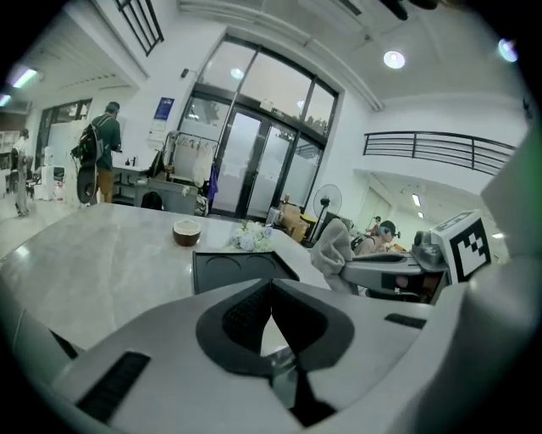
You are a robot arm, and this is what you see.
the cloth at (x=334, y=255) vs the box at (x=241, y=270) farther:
box
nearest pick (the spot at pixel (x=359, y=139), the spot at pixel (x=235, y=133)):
spot at pixel (x=235, y=133)
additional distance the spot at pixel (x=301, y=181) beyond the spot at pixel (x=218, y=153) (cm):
87
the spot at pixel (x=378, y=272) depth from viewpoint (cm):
11
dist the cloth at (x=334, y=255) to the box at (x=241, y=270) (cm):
22
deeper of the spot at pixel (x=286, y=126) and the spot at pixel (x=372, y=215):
spot at pixel (x=372, y=215)
